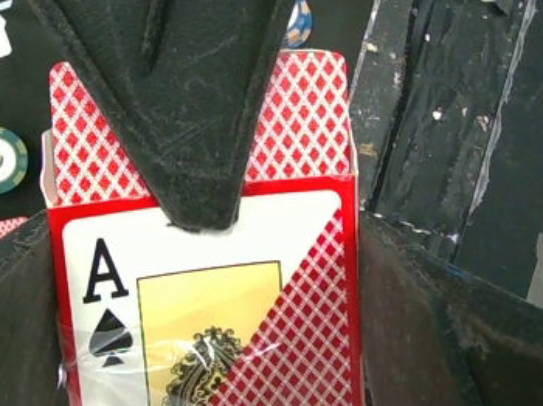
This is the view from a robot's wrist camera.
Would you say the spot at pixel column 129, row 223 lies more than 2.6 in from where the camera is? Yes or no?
yes
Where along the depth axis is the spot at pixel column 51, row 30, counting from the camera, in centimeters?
Around 10.1 cm.
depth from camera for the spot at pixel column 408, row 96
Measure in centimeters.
It's about 41.3 cm away.
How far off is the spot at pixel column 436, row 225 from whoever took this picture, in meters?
About 0.420 m.
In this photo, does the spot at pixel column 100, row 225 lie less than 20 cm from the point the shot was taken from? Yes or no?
yes
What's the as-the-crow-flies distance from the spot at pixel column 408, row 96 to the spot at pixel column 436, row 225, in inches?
I get 3.5 in.
